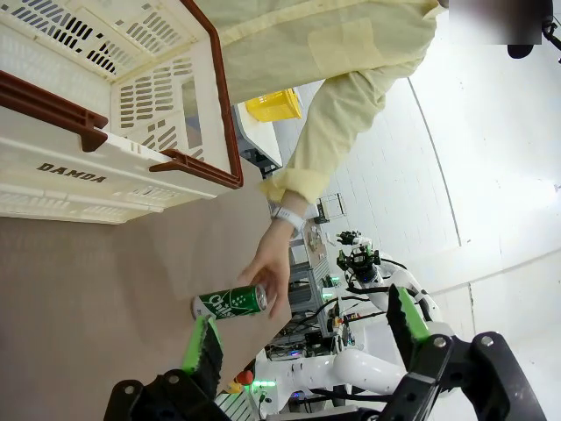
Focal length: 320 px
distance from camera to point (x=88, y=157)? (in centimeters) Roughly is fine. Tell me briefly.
Seen from the camera, point (x=88, y=157) lies at a depth of 19 cm.
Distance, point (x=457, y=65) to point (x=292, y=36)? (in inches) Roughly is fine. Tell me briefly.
The segment joining point (x=457, y=65) and point (x=292, y=36) has a length of 180 in.
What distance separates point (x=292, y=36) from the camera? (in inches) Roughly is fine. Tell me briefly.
The depth of point (x=292, y=36) is 22 in.
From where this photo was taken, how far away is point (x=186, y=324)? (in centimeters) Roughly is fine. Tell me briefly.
The estimated depth of point (x=186, y=324) from the camera is 53 cm.
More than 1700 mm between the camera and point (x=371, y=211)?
yes
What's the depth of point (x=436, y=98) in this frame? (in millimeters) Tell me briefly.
From the viewpoint of this photo, point (x=436, y=98) is 3947 mm away.
